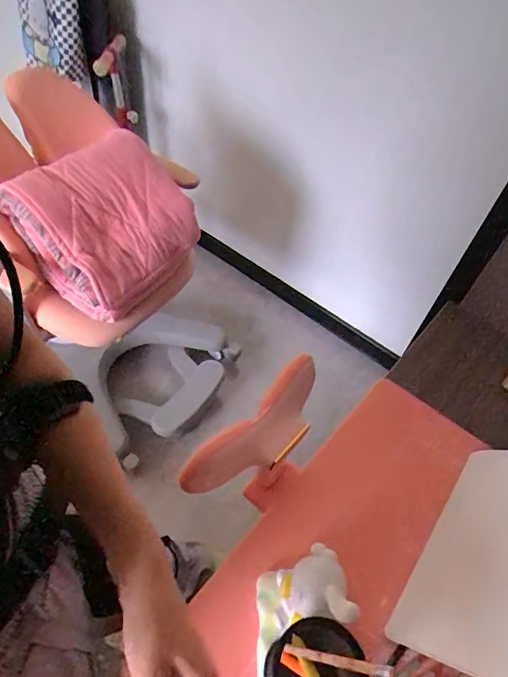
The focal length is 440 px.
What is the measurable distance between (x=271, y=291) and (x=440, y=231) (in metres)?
0.84

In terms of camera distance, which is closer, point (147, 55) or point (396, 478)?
point (396, 478)

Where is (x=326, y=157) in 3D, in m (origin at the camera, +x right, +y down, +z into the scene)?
(0.171, -0.426, 1.060)

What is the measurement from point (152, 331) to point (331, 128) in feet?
2.97

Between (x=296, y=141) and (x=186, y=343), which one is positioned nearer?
(x=296, y=141)

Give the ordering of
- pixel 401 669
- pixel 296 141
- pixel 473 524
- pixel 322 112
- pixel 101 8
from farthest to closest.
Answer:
pixel 101 8 → pixel 296 141 → pixel 322 112 → pixel 473 524 → pixel 401 669

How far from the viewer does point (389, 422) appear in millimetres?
631

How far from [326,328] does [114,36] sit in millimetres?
1159

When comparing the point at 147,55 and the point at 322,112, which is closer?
the point at 322,112

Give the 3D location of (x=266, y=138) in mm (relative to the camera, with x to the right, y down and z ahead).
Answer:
(34, -547, 1235)

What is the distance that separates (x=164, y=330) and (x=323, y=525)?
109.0cm

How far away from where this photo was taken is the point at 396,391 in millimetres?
647

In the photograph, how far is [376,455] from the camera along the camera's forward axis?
0.62 metres

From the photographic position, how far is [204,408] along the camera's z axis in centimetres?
152.5

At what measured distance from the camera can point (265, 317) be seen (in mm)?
1825

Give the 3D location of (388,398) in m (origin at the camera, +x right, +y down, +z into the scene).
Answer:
(0.198, 0.088, 0.647)

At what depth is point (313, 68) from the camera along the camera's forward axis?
725mm

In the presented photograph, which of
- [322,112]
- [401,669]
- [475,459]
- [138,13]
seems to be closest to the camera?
[401,669]

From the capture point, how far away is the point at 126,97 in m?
1.45

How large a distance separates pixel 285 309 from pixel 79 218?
1.03 m

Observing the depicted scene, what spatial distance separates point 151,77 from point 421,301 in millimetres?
1178

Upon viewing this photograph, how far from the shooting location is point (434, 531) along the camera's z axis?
51.5 cm

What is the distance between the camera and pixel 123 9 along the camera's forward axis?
139.0cm
